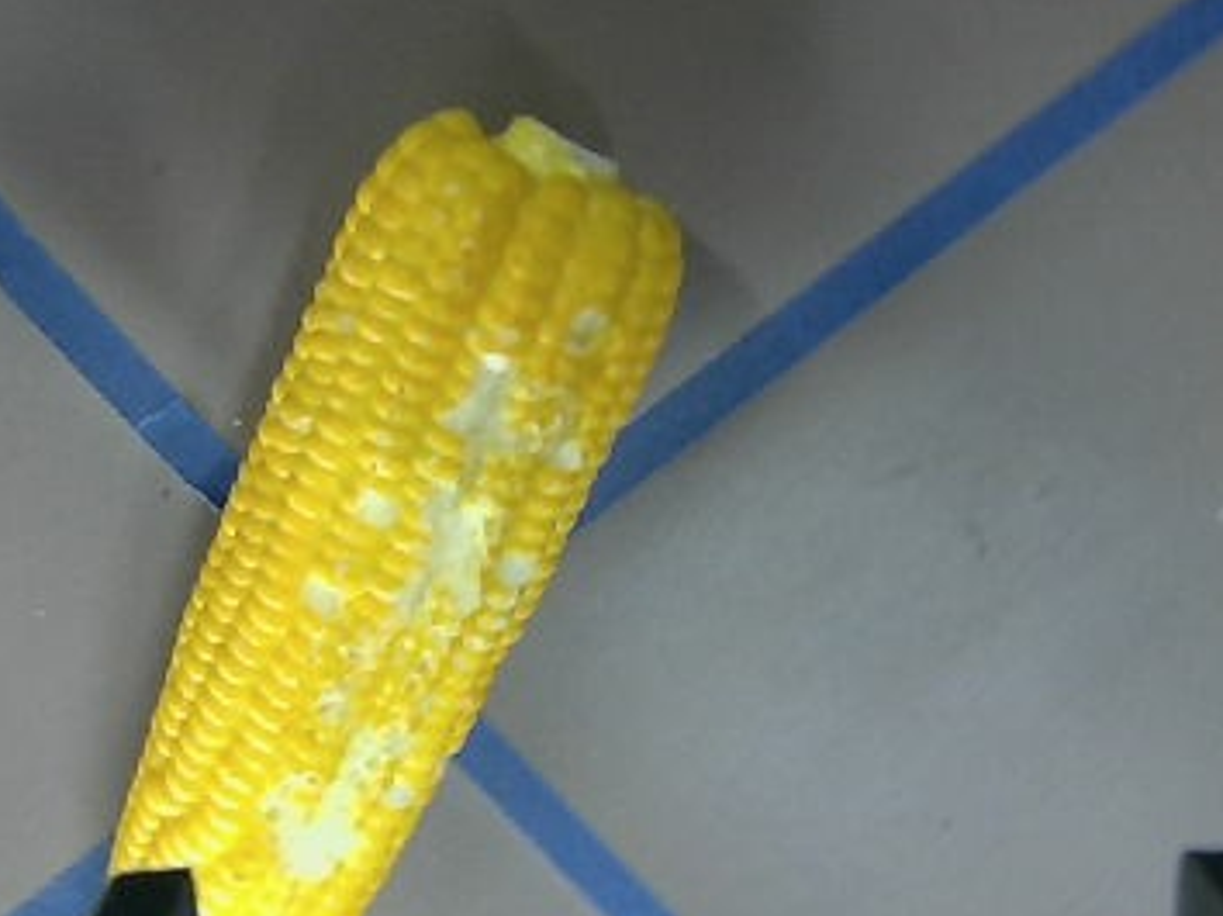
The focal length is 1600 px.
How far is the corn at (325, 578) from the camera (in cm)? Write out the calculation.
Physical size: about 4.8 cm
Endpoints: (218, 532), (504, 655)
Apparent size = sqrt((504 - 218)^2 + (655 - 532)^2) = 311 px
Distance from the camera = focal length * physical size / apparent size = 1600 * 4.8 / 311 = 24.7 cm
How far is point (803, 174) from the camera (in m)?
0.27
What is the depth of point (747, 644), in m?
0.29
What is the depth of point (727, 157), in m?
0.27
